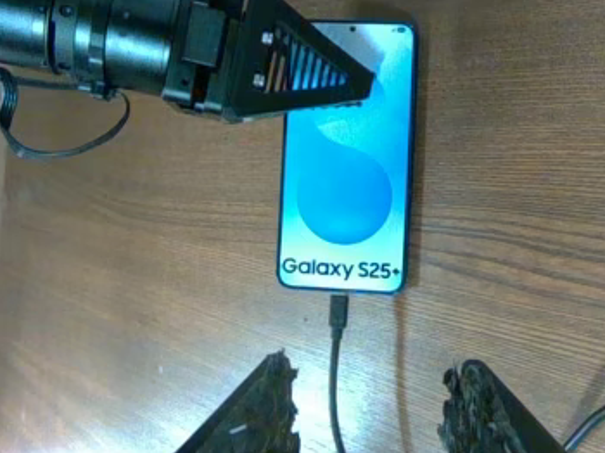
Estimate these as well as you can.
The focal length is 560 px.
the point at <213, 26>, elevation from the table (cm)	12.5
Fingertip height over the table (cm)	19.0
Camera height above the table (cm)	26.4
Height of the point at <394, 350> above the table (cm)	0.0
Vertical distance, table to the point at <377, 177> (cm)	1.8
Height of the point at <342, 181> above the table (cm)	2.7
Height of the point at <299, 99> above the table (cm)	7.6
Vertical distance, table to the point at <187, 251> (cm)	0.0
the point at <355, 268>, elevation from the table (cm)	2.1
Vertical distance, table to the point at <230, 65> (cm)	11.4
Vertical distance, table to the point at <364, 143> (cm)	2.2
